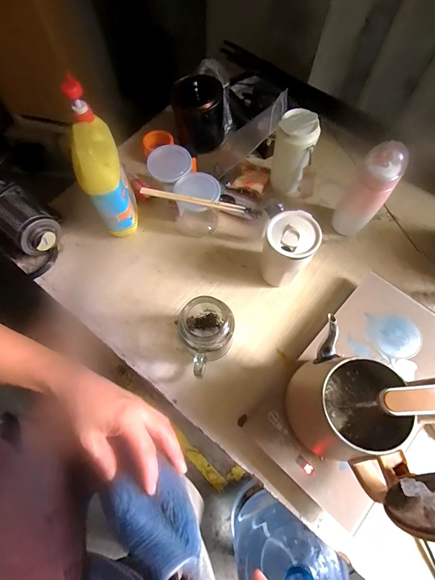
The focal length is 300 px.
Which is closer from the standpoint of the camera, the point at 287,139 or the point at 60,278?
the point at 287,139

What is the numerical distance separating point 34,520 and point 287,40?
101.0 centimetres

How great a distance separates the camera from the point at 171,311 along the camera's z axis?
57.8cm

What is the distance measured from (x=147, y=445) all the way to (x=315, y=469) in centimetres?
26.7

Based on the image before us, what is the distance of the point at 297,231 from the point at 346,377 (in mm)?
229

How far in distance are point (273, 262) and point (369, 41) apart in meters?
0.80

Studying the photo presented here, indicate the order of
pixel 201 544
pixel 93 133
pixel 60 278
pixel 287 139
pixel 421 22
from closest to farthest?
pixel 201 544, pixel 93 133, pixel 287 139, pixel 60 278, pixel 421 22

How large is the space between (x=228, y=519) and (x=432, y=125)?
1.40 metres

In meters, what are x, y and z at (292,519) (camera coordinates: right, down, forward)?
(0.186, 0.572, 0.739)

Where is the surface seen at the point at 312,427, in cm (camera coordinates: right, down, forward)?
(13.4, 19.5, 42.2)

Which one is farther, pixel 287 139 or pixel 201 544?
pixel 287 139

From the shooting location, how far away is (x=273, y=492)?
1.508ft

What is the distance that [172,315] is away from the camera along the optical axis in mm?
574

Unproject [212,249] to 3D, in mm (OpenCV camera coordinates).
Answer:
(-12, -88, 640)

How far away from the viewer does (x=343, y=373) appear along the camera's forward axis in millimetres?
419

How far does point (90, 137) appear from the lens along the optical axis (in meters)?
0.48

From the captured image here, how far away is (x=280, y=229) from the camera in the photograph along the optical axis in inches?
19.03

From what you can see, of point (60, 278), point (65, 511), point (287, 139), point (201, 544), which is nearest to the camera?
point (201, 544)

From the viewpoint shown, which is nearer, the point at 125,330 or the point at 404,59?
the point at 125,330

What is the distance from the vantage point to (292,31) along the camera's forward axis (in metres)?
0.72

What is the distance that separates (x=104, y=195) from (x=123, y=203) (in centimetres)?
4.5

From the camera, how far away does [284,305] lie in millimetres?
574

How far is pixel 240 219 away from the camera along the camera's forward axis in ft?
2.11
